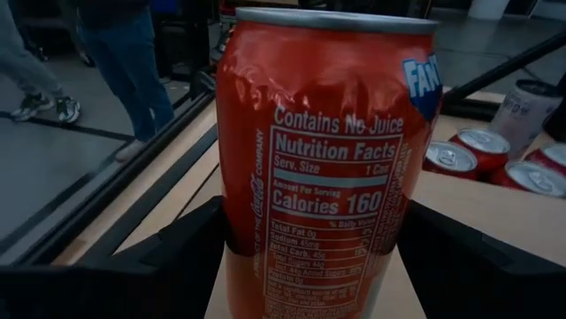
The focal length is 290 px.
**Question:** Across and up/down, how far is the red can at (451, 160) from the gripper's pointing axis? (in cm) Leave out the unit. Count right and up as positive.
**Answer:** [15.9, -4.2]

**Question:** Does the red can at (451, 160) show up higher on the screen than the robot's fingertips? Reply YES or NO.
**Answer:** YES

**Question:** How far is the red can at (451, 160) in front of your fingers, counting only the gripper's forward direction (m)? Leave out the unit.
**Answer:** 0.177

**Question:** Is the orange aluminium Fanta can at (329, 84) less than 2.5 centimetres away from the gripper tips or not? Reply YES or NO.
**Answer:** NO

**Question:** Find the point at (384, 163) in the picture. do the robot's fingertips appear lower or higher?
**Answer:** lower

